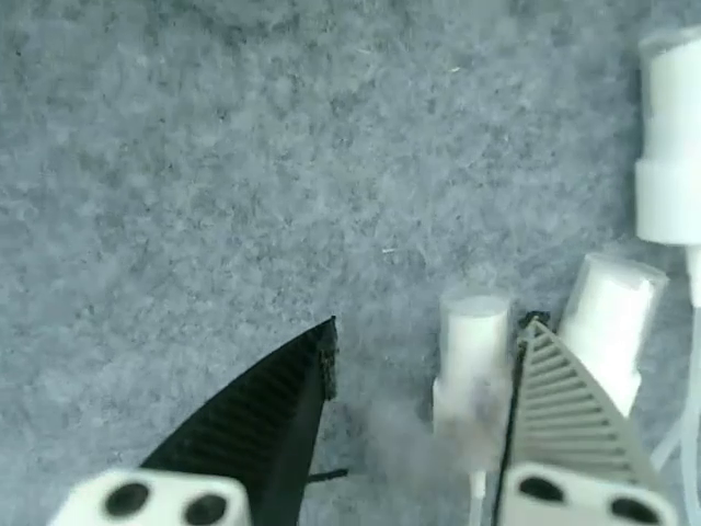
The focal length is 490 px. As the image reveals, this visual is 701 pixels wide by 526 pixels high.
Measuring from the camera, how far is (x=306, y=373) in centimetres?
11.2

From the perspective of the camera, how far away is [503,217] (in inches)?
4.82

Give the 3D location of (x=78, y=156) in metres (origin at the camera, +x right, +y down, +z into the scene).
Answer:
(-0.071, -0.028, 0.130)

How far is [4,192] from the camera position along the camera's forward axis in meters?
0.136

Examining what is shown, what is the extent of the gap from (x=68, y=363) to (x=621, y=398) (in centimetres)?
15.4

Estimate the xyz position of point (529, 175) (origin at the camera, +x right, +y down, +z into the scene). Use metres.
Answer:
(0.043, -0.021, 0.119)

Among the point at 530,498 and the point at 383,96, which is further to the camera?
the point at 383,96

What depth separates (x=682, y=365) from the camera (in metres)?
0.131

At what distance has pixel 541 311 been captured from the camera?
0.130 meters

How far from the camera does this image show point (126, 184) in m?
0.131

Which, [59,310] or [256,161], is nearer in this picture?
[256,161]

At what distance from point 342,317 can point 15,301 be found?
3.84 inches

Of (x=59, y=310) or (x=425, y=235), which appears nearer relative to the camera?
(x=425, y=235)

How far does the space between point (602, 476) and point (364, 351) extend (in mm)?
72

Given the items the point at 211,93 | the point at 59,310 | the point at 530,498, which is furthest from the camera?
the point at 59,310

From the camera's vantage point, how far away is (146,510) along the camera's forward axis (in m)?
0.073

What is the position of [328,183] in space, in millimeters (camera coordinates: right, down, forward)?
(-6, -20, 125)

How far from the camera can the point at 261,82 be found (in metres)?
0.119

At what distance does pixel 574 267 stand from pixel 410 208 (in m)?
0.044

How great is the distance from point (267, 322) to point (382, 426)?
0.152 feet

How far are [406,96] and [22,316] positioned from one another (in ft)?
0.421

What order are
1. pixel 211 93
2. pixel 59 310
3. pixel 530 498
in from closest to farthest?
pixel 530 498
pixel 211 93
pixel 59 310

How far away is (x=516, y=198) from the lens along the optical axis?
121 mm
